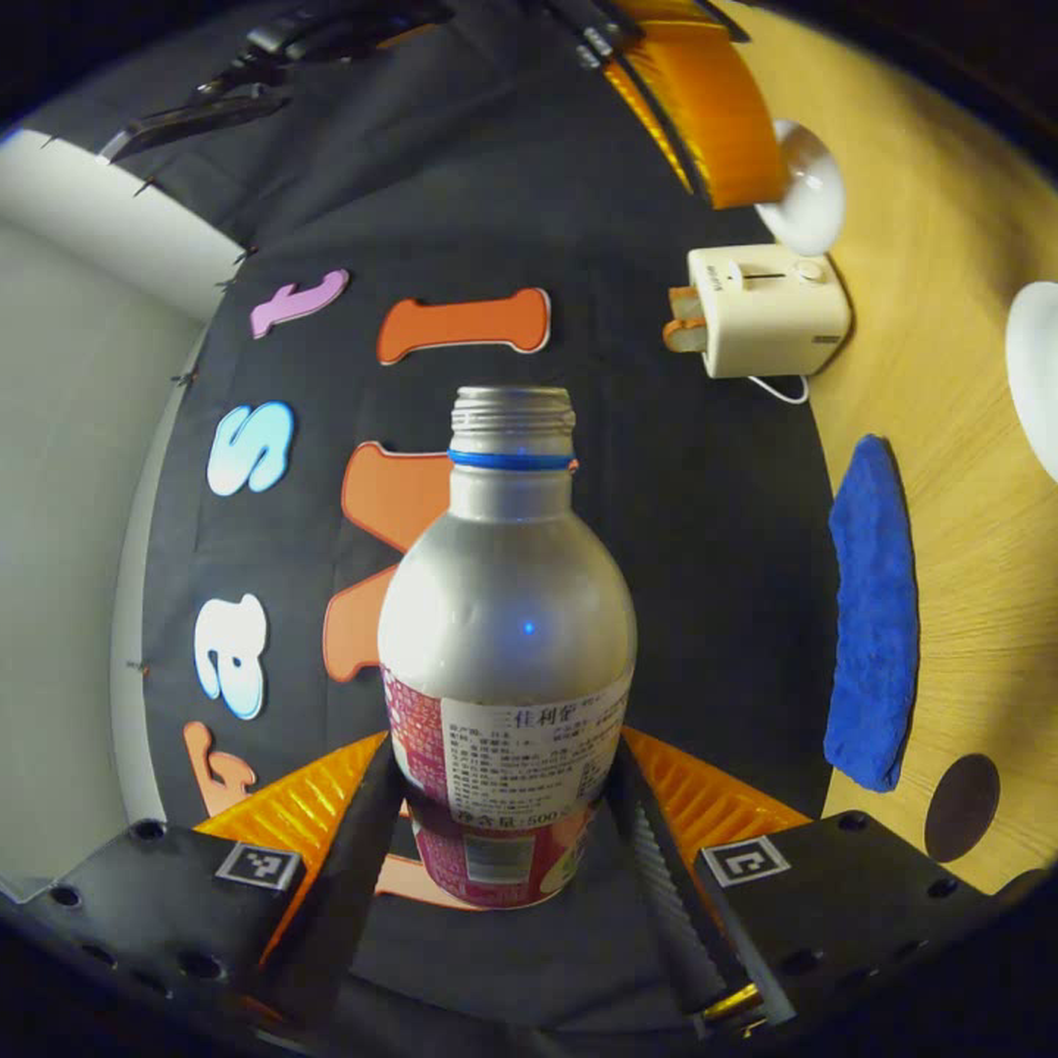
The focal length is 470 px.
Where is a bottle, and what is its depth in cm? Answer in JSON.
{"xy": [510, 619], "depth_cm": 8.7}
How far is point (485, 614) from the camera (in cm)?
8.7
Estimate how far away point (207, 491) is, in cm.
82.4
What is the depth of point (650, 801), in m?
0.090
